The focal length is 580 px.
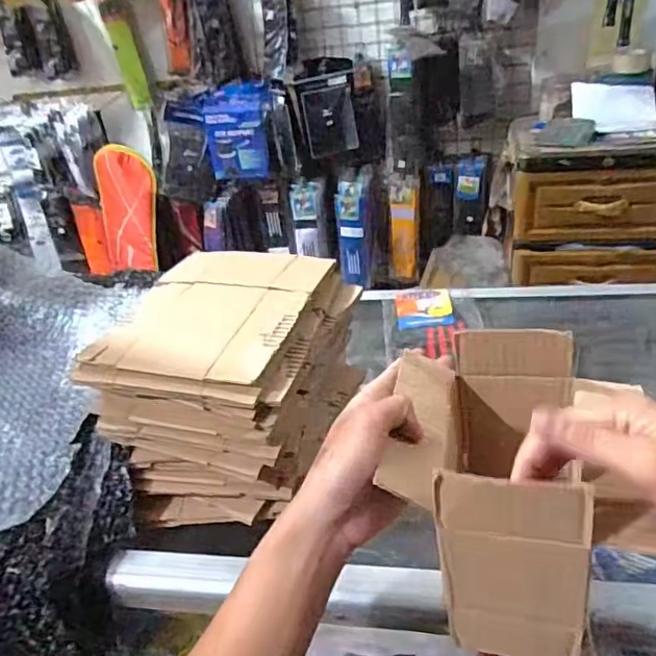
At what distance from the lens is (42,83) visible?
2013 mm

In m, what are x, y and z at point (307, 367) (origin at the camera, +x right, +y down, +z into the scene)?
(-0.017, 0.033, 0.485)

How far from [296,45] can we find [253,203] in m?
0.508

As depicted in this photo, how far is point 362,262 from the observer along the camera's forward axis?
197.0cm

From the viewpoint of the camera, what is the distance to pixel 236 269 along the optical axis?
0.566 metres

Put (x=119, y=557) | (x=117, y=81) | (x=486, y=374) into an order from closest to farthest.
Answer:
(x=486, y=374)
(x=119, y=557)
(x=117, y=81)

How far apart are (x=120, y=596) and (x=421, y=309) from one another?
42.6cm

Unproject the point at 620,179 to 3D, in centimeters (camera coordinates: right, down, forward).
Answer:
(72.5, -36.8, 144.1)

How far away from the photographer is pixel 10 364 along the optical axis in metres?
0.577

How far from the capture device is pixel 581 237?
1525 millimetres

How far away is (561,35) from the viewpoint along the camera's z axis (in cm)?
164.7

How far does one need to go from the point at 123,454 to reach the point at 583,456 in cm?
35.9

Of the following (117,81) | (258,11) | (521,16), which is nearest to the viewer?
(521,16)

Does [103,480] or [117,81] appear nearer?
[103,480]

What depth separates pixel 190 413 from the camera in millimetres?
447

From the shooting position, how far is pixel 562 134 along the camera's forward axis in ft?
4.906

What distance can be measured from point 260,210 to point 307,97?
0.402 m

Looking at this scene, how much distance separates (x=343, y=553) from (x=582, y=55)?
176.3 centimetres

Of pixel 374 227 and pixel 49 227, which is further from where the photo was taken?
pixel 49 227

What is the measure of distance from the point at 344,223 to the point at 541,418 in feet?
5.390

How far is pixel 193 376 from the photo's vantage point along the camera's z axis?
0.436 m

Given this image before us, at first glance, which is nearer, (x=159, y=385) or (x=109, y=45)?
(x=159, y=385)

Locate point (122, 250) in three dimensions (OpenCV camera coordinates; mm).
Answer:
(-731, -276, 2063)
